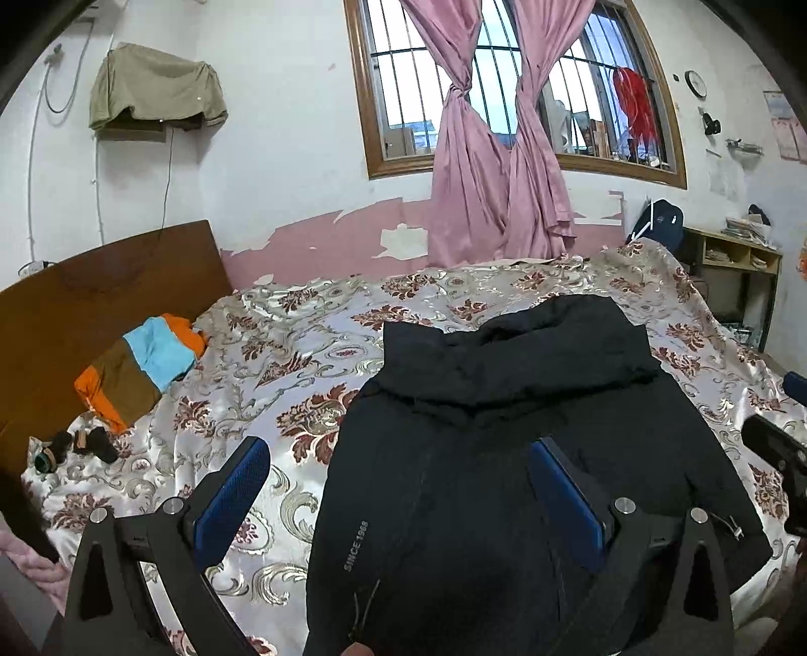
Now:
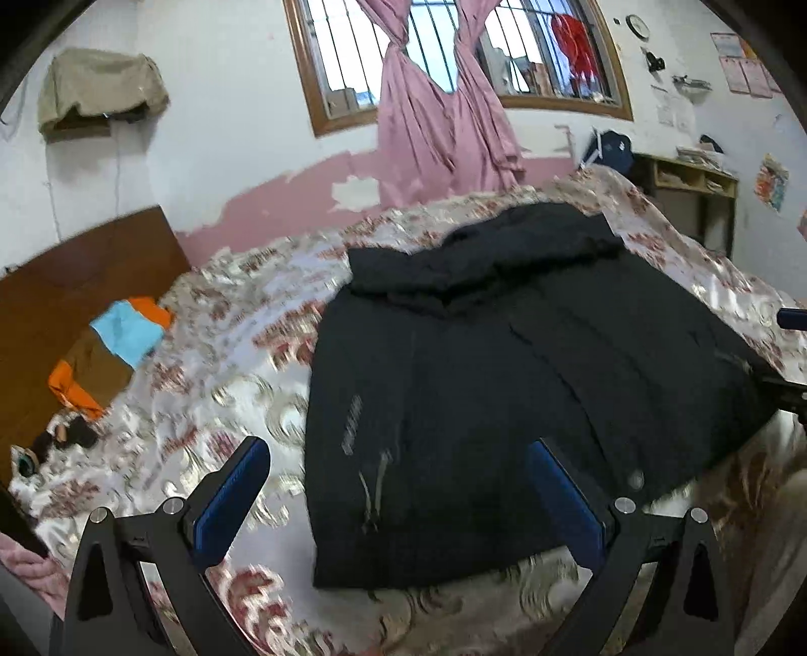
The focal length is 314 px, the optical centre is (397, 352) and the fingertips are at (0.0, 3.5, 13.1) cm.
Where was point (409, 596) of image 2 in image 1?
out of view
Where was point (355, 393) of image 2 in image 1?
[363, 518]
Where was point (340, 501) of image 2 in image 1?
[334, 608]
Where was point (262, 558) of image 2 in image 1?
[263, 632]
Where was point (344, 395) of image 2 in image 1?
[354, 512]
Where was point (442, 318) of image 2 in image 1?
[463, 431]
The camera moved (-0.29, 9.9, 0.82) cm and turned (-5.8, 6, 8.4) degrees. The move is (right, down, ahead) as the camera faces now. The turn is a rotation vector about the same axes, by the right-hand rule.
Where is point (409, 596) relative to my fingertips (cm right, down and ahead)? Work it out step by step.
In image 1: out of view, so can't triangulate
Estimated depth ≈ 18.0 cm
Right of the camera ≈ 0.9 cm
Down from the camera ≈ 18.1 cm
Offset = (right, down, depth) − fingertips = (0.9, 18.1, 18.0) − (0.0, 3.5, 13.1) = (0.9, 14.6, 4.9) cm
Between the fingers? no
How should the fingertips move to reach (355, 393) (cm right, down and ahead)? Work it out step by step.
In image 1: (363, 518)
Lens distortion: too large to triangulate
Estimated depth ≈ 27.3 cm
Right of the camera = (x − centre x) × depth / focal length = (355 − 397) × 27.3 / 314 = -3.7 cm
Down from the camera = (y − centre y) × depth / focal length = (393 − 352) × 27.3 / 314 = 3.6 cm
Offset = (right, down, depth) − fingertips = (-3.7, 3.6, 27.3) − (0.0, 3.5, 13.1) = (-3.7, 0.1, 14.2) cm
Between the fingers? no
